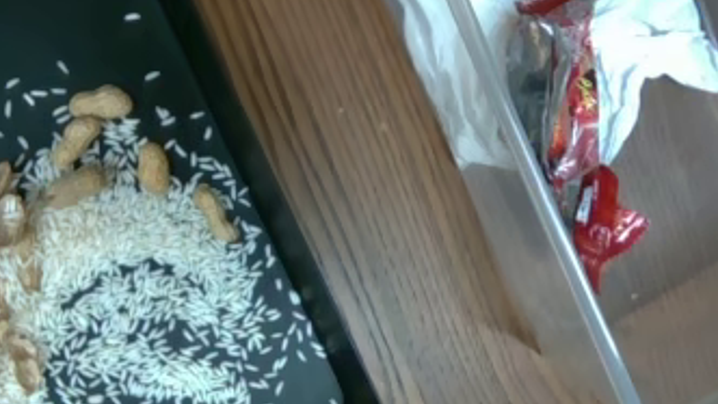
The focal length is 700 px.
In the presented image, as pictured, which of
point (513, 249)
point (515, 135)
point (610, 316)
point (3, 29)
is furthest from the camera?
point (610, 316)

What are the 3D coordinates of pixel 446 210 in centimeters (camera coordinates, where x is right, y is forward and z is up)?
(4.3, 34.5, -0.4)

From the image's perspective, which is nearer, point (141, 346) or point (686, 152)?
point (141, 346)

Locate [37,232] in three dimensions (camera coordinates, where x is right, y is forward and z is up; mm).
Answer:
(-135, 294, -13)

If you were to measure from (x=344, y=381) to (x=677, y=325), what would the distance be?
0.618 ft

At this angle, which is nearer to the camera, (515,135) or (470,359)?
(515,135)

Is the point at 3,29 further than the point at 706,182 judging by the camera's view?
No

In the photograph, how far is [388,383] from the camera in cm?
34.1

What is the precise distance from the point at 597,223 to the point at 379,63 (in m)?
0.124

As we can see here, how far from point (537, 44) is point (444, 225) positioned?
9.6 cm

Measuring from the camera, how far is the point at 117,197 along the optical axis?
0.305m

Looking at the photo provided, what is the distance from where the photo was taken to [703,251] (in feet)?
1.255

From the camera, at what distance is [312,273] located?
0.319 metres

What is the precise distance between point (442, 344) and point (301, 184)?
106 mm

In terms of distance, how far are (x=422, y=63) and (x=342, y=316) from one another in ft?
0.408

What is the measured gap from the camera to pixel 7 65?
29.5cm

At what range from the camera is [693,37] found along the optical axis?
342mm

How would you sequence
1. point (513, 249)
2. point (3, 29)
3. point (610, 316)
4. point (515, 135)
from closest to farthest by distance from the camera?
point (515, 135) < point (3, 29) < point (513, 249) < point (610, 316)

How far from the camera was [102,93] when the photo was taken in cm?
30.1

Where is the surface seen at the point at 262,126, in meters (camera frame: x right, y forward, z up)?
(-0.044, 0.322, 0.034)

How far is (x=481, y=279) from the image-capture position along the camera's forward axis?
0.351 meters

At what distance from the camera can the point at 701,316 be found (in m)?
0.384

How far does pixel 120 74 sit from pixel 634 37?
231 millimetres
